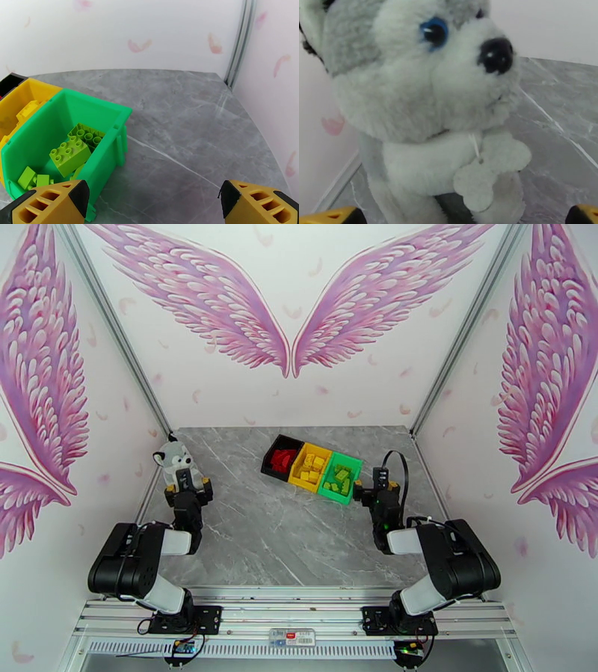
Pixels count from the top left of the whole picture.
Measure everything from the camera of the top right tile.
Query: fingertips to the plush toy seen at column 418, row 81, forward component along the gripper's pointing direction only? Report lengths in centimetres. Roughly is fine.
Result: 3 cm
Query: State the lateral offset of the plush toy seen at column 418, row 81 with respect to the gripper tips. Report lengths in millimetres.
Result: 23 mm to the left
